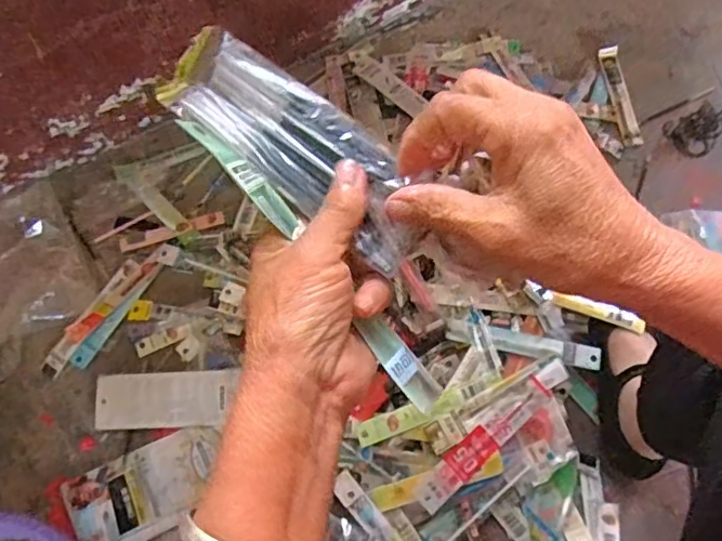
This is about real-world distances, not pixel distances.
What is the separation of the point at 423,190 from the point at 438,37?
0.740 meters

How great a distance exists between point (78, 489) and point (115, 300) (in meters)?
0.236

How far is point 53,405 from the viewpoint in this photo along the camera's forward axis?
76.9 cm

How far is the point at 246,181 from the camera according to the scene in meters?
0.279

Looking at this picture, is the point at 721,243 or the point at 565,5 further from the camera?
the point at 565,5

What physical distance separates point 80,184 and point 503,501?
69.8 cm

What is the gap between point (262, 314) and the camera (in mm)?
254

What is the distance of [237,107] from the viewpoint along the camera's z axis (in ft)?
0.996

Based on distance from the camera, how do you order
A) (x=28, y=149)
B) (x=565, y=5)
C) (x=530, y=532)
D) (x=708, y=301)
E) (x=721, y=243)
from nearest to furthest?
(x=708, y=301) < (x=530, y=532) < (x=721, y=243) < (x=28, y=149) < (x=565, y=5)

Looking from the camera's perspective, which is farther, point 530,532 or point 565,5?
point 565,5

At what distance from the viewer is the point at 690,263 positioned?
0.787ft

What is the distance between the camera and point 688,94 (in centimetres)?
86.8

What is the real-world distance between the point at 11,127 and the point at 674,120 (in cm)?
88.5

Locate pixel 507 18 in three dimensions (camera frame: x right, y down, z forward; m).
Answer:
(0.232, -0.399, 0.955)

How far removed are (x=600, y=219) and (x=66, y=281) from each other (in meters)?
0.752

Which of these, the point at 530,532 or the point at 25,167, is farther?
the point at 25,167

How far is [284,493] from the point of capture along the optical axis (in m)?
0.237

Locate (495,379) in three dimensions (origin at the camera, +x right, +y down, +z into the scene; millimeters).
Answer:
(154, 125, 692)

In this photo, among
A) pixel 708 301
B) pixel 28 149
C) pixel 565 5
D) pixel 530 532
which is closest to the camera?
pixel 708 301

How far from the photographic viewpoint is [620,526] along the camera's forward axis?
0.680m

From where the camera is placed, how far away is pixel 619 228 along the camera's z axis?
0.237 metres

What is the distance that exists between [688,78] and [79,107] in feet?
2.789

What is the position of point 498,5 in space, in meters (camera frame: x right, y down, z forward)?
(0.217, -0.418, 0.951)
